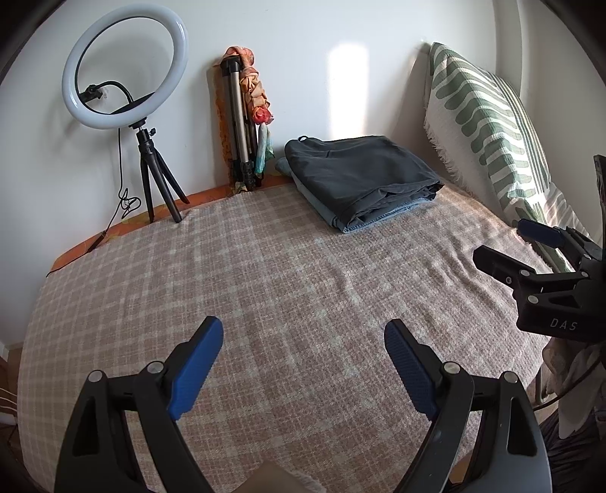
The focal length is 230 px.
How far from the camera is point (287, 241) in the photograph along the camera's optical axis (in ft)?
1.210

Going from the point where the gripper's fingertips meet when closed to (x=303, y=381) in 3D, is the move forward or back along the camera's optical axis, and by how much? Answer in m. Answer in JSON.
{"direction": "forward", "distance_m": 0.084}

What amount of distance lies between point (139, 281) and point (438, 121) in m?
0.797

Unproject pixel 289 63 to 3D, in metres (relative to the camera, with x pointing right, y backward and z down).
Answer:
(-0.025, -0.388, -0.428)

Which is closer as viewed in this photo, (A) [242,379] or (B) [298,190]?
(A) [242,379]

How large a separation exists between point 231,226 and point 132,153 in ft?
1.046

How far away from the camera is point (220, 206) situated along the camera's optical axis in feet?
1.494

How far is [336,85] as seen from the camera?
0.456m

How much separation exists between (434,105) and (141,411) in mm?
768

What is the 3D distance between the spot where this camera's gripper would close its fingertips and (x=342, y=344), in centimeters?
13.7

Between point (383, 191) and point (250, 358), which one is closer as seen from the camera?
point (250, 358)

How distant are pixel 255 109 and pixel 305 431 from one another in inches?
20.15

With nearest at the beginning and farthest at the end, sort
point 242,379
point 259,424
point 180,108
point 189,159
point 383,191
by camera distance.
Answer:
point 259,424, point 242,379, point 383,191, point 180,108, point 189,159

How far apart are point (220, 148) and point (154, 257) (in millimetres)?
288

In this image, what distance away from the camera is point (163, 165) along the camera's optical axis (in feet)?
1.292

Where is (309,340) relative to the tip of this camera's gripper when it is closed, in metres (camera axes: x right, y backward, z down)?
(0.010, -0.118, 0.060)

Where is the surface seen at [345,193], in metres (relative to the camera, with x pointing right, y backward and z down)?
(0.070, -0.357, -0.099)

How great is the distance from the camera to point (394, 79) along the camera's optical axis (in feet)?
1.552

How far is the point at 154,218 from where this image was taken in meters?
0.456

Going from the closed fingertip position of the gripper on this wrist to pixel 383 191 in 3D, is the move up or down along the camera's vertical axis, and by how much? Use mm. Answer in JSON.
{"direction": "up", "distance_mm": 133}

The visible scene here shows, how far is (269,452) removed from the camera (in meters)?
0.160

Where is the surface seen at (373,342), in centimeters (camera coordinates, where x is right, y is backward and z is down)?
(8.2, -24.1, 9.7)

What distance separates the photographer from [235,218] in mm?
422

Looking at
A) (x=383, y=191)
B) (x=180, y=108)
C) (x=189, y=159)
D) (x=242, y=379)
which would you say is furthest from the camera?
(x=189, y=159)

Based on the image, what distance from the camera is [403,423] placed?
0.559ft

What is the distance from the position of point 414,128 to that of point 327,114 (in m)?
0.324
